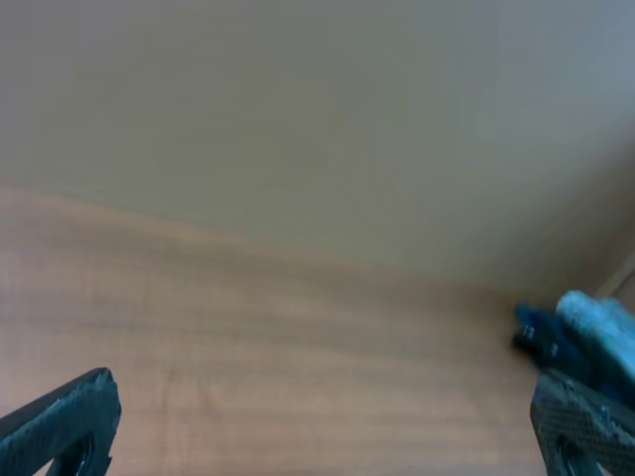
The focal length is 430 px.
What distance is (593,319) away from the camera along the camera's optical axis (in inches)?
27.55

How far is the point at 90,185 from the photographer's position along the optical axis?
56.4cm

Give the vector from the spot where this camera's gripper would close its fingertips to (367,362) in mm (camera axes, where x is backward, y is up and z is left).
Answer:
(-414, -115, -58)

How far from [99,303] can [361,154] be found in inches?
15.82

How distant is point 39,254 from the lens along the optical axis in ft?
1.49

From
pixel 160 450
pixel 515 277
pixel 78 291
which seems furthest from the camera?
pixel 515 277

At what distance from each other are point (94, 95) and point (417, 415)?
0.52 meters

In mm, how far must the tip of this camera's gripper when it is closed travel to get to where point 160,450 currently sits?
283

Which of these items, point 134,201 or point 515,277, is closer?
point 134,201

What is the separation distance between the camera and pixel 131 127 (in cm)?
53.9

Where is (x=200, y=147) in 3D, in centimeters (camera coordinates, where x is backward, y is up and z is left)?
(-57.5, 12.1, 15.5)

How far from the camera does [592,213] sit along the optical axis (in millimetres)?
843

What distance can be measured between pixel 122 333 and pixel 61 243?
154 millimetres

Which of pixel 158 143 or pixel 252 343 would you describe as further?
pixel 158 143

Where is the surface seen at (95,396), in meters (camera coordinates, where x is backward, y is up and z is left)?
(-0.088, -0.032, 0.045)

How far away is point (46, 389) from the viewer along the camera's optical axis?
1.078ft

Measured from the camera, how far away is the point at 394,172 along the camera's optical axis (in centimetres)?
67.4

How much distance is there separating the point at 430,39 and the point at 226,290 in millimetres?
427

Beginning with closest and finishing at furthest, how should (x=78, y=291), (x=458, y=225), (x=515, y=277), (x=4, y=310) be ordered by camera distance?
(x=4, y=310) < (x=78, y=291) < (x=458, y=225) < (x=515, y=277)

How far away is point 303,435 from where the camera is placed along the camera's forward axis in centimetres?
38.2

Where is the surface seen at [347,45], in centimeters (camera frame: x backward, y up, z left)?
(-55.2, 24.9, -3.9)

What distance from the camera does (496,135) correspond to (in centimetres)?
68.6

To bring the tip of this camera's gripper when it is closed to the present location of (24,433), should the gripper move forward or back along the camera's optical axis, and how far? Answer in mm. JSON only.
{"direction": "back", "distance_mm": 27}

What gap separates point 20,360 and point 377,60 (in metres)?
0.51

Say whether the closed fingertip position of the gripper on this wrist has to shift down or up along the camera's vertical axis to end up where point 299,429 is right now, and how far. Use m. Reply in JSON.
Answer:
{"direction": "down", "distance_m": 0.139}

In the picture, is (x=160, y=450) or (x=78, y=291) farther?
(x=78, y=291)

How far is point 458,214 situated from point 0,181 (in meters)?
0.68
